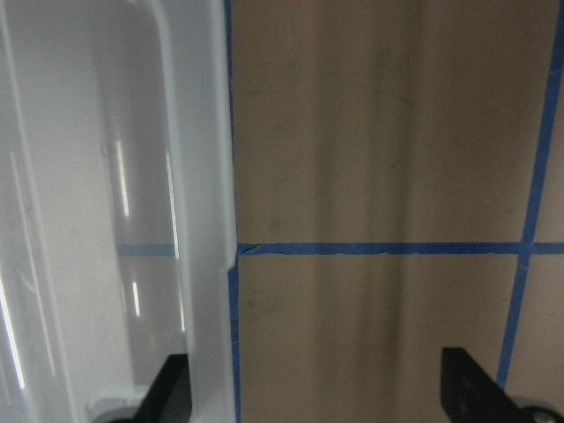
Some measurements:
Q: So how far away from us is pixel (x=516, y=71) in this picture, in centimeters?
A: Roughly 29.5 centimeters.
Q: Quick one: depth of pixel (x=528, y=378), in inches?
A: Roughly 14.5 inches.
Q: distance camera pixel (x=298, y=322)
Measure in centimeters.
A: Roughly 34.7 centimeters.
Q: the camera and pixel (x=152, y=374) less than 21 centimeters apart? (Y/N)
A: N.
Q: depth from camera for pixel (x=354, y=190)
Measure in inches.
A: Roughly 12.5 inches.
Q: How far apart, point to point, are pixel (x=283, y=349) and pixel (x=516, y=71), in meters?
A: Roughly 0.284 meters.
